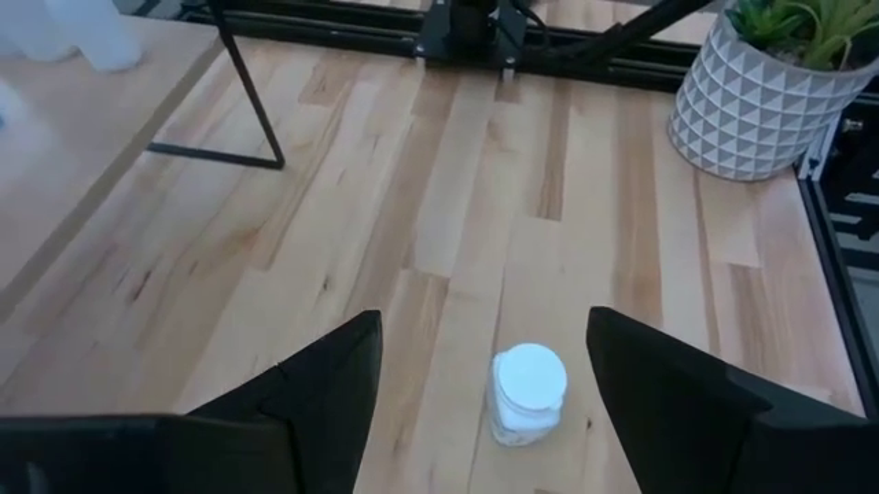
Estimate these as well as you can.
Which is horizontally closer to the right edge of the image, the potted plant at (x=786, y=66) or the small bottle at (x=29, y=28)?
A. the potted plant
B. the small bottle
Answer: A.
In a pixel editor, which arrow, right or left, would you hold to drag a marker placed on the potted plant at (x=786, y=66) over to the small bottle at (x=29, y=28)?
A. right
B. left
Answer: B.
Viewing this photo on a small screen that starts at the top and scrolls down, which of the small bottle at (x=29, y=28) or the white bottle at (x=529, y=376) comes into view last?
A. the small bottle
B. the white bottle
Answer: B.
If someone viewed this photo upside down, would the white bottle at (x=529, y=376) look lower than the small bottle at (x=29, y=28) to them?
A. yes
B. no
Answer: B.
